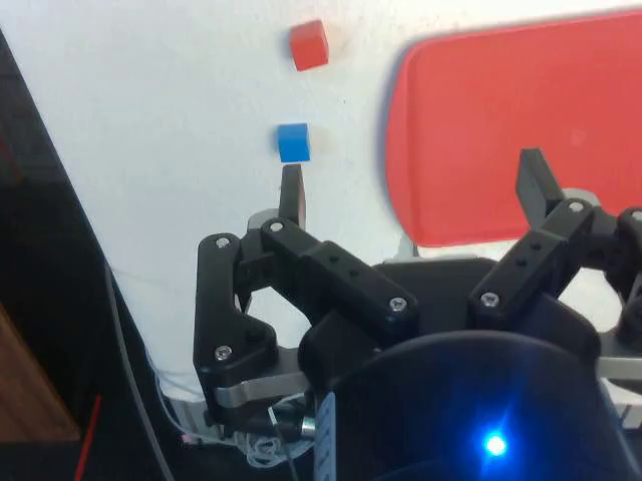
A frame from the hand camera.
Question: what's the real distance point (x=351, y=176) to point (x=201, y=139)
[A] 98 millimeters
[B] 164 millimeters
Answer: [B]

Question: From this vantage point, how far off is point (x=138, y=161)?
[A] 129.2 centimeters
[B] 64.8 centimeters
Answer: [B]

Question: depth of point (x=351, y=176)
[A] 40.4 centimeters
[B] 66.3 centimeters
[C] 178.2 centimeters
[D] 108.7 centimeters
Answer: [B]

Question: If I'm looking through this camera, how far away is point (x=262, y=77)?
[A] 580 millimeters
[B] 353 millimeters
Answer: [A]

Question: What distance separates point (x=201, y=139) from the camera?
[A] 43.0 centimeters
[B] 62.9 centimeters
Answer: [B]

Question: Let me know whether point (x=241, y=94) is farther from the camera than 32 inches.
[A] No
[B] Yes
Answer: [A]

